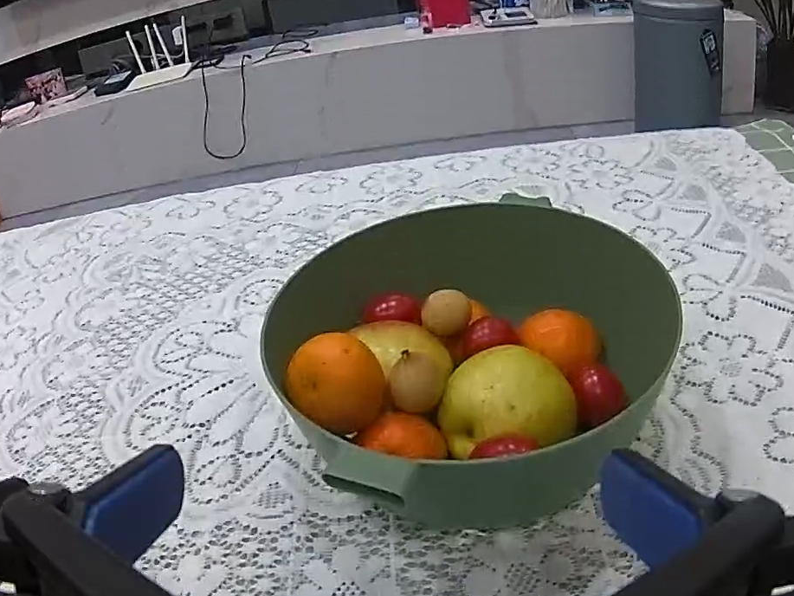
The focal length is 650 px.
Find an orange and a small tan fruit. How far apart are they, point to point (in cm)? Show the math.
Orange: pixel (334, 381), depth ≈ 27.7 cm
Small tan fruit: pixel (416, 378), depth ≈ 29.1 cm
Gap across the image ≈ 3.5 cm
Depth gap = 29.1 - 27.7 = 1.4 cm
Distance = √(gap across the image² + depth gap²) = √(3.5² + 1.4²) = 3.8 cm
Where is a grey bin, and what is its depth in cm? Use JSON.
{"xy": [675, 25], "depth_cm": 142.4}
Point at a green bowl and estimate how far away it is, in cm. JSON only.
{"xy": [522, 256], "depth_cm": 37.9}
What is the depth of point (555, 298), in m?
0.376
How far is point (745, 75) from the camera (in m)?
1.695
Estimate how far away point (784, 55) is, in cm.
168.9
